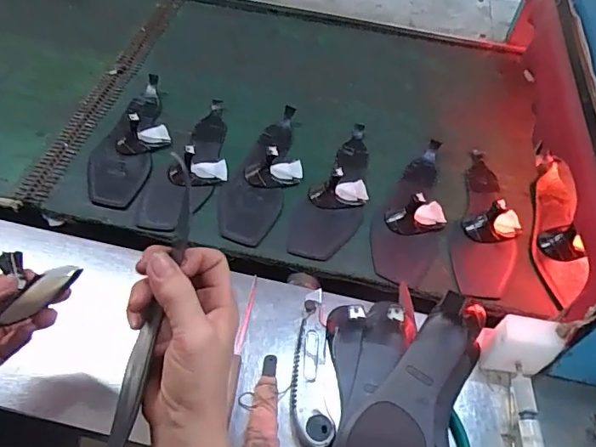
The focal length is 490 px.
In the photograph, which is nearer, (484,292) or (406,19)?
(484,292)

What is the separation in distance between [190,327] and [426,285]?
1.211ft

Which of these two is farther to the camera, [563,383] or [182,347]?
[563,383]

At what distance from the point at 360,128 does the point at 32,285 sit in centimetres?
51.5

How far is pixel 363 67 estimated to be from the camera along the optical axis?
0.872 metres

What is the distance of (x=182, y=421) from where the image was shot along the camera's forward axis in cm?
30.1

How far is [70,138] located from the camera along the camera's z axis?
0.716m

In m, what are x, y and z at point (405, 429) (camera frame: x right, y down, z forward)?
(0.097, 0.186, 0.437)

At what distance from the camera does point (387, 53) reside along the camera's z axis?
91.5 centimetres

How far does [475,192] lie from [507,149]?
10.3 centimetres

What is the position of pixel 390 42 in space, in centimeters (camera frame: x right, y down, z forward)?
(17.9, -35.1, 93.9)

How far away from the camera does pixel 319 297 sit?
54.4 cm

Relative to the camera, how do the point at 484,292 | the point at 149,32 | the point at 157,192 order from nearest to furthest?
the point at 484,292 → the point at 157,192 → the point at 149,32

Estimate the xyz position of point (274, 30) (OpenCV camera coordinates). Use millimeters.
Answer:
(-45, -370, 927)

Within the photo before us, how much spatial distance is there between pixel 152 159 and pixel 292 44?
14.37 inches

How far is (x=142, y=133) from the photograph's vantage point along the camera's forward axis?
712 millimetres

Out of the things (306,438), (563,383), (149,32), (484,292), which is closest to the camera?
(306,438)

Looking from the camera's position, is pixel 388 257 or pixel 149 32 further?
pixel 149 32

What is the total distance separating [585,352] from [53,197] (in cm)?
64.6

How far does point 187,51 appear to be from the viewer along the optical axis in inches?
35.43

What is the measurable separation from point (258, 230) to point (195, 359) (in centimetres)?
33.2

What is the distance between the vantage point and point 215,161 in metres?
0.685

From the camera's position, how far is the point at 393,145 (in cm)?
74.5
